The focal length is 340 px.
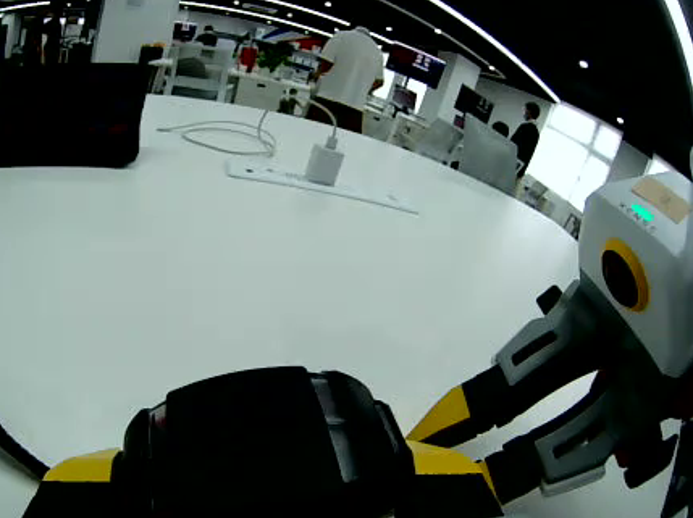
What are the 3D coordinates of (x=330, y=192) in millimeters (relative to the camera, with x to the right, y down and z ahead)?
(-20, -89, 460)

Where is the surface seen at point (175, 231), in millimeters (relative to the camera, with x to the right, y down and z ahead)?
(-140, -24, 257)

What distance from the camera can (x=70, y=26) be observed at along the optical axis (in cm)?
315.7

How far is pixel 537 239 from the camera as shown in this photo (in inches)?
33.15

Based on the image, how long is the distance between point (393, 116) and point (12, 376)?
12.773 ft

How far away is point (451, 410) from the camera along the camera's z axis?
0.516 feet

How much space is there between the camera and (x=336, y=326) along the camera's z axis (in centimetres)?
23.4

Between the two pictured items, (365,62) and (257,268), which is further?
(365,62)

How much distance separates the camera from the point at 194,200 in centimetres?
31.3

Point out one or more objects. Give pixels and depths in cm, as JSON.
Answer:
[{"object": "case", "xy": [260, 470], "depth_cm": 6.2}]

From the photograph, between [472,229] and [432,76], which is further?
[432,76]

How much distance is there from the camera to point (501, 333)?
0.321 m

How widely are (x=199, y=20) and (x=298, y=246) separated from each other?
22.250ft

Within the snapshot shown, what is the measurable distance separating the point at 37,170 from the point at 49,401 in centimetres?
30.6

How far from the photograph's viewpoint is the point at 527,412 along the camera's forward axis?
0.768ft

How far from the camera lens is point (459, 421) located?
15.0cm

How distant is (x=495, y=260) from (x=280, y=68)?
361.2 cm
